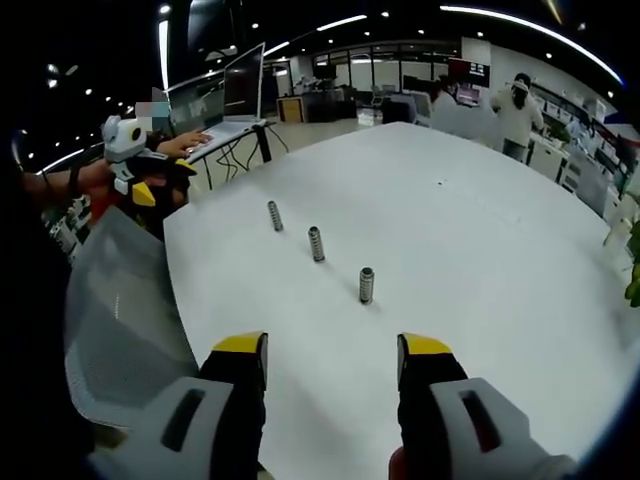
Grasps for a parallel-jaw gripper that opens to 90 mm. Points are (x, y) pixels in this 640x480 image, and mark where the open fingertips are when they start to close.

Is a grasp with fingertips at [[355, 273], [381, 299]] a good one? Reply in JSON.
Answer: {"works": true}

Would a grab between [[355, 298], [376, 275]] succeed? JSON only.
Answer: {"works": true}

